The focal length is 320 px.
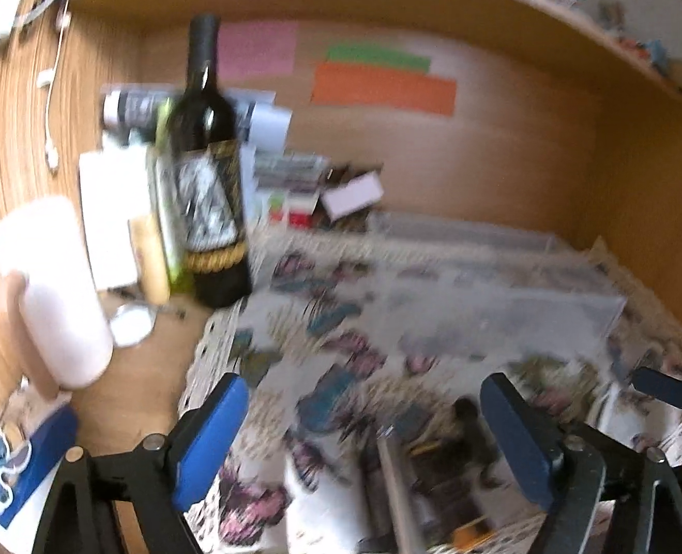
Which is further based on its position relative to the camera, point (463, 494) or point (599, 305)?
point (599, 305)

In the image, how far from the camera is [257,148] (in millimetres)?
316

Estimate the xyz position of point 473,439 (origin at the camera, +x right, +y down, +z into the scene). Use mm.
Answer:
(81, 101, 166)

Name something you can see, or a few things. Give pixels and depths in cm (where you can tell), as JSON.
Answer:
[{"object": "white cup", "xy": [55, 287]}, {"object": "dark wine bottle", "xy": [207, 174], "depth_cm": 24.1}, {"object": "butterfly cloth", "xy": [343, 329], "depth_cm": 27.9}]

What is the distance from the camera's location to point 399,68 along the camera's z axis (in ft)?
1.208

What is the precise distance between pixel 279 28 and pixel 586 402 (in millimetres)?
552

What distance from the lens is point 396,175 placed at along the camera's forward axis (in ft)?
1.471

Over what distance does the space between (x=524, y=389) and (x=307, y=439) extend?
0.179 m

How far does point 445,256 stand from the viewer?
42.7 centimetres

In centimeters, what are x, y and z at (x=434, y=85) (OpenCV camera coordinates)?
(12.8, -27.8, 38.2)

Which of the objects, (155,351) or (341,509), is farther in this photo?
(155,351)

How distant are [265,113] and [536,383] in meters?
0.361

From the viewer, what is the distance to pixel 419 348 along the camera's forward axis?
10.38 inches

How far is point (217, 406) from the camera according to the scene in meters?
0.087

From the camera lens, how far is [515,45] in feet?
0.956

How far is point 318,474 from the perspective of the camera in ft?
0.522

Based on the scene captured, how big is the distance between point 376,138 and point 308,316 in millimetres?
276

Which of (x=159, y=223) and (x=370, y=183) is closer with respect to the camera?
(x=159, y=223)
